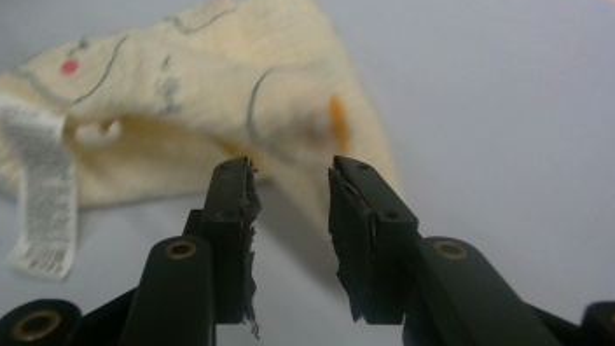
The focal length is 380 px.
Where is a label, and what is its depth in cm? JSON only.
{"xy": [44, 252], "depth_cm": 18.5}
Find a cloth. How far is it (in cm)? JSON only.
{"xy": [189, 100], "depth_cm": 16.5}
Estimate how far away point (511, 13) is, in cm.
25.0
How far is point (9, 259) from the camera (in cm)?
18.3
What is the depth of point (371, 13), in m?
0.255
